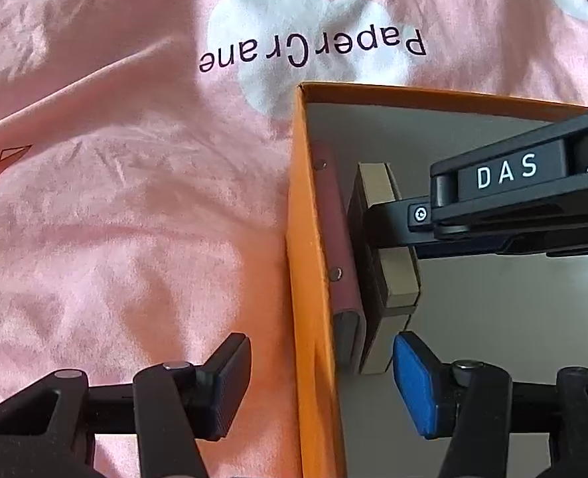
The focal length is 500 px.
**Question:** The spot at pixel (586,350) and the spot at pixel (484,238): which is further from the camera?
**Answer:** spot at pixel (586,350)

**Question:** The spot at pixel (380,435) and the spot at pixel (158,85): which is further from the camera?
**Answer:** spot at pixel (158,85)

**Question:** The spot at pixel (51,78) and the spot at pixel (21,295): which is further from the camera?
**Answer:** spot at pixel (51,78)

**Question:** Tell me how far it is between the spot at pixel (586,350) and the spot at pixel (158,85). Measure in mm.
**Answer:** 348

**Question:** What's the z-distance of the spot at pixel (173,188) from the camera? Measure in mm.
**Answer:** 293

